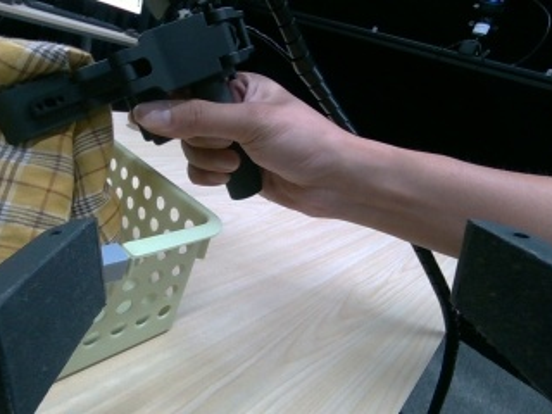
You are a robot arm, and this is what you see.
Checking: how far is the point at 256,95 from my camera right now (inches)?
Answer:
8.9 inches
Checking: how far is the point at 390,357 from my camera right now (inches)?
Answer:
11.4 inches
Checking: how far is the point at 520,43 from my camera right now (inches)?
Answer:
46.4 inches
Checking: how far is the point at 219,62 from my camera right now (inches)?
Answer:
7.4 inches
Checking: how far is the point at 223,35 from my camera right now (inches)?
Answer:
7.2 inches
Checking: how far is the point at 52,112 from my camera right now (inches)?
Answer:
6.7 inches
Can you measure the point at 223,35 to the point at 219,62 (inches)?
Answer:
0.5 inches
